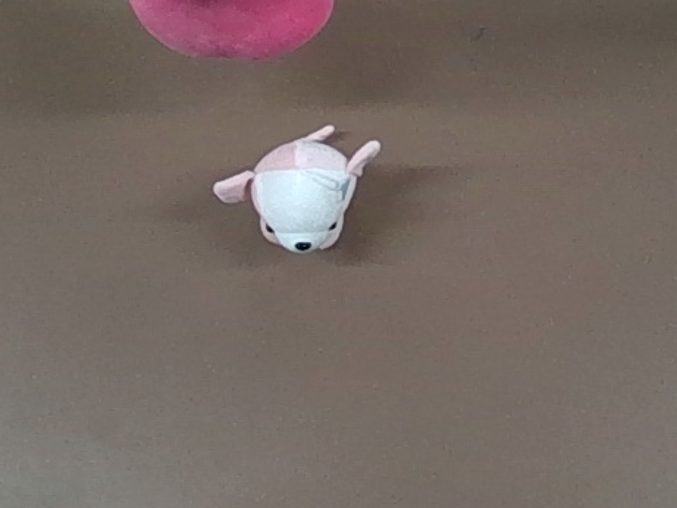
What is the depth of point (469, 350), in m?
1.06
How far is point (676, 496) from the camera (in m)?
1.00
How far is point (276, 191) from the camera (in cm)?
97.0
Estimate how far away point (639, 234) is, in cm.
110.0
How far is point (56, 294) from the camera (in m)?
1.10
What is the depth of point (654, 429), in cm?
102.6
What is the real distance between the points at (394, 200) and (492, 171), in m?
0.12
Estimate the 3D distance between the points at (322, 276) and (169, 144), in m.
0.24
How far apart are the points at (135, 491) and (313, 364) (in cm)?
22.6
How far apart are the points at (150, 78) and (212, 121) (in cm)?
9.7
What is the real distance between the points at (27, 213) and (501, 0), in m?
0.63
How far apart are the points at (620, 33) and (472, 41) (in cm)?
18.5
